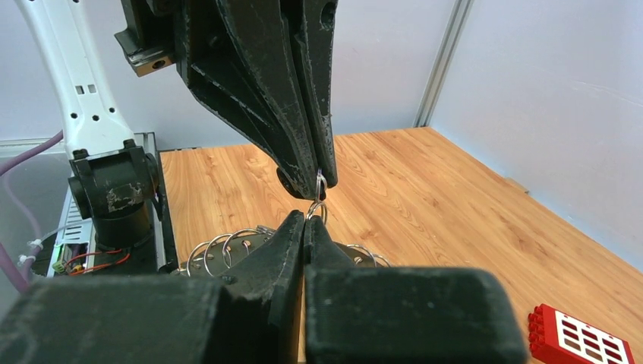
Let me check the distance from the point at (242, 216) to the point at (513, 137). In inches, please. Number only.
24.5
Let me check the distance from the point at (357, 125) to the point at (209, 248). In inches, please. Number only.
22.1
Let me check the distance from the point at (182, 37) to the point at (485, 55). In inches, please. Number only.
32.5
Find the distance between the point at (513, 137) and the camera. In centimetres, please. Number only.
73.6
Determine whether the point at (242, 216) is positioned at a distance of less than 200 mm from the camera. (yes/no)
No
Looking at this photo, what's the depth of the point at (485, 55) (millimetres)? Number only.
770
